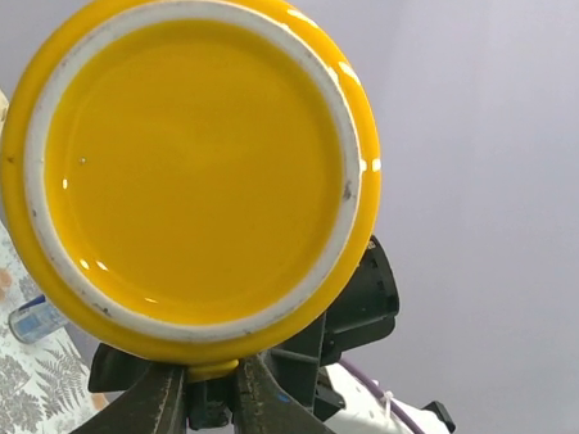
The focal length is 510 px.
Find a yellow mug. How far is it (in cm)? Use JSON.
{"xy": [190, 149], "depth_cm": 10.2}
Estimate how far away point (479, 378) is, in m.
0.787
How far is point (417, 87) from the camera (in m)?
0.711
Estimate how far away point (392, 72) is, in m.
0.711
